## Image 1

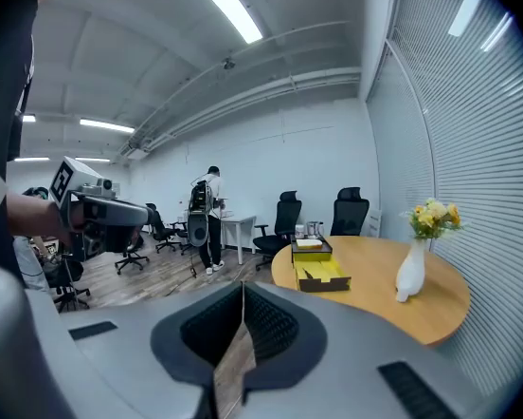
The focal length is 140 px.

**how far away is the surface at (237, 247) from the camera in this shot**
2.86 metres

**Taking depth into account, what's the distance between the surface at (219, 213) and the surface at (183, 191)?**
1.98 metres

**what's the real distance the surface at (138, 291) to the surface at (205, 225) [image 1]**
1.27 metres

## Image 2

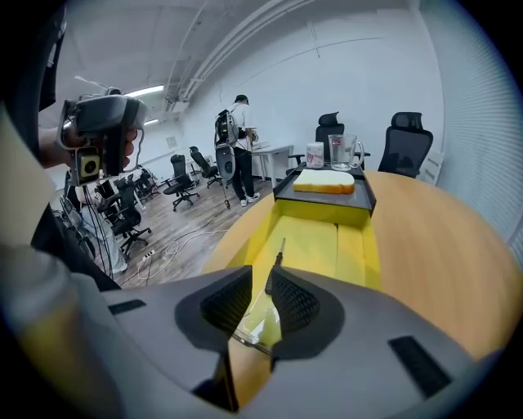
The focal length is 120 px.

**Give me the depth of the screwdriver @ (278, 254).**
0.20 metres

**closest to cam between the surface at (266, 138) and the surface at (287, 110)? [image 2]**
The surface at (287, 110)

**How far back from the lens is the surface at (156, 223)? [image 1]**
2.51 metres

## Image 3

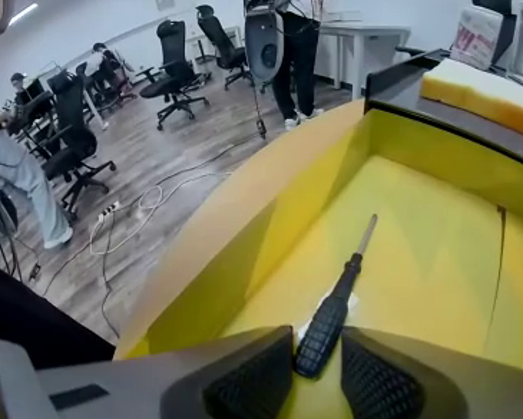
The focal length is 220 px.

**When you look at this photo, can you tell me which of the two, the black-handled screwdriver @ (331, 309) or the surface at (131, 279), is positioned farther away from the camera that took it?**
The surface at (131, 279)

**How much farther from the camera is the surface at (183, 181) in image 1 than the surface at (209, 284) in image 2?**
3.22 metres

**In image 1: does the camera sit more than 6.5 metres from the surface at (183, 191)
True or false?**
False

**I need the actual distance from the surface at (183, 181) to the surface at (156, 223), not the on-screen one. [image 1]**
1.29 metres

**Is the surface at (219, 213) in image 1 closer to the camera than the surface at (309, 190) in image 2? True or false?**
False

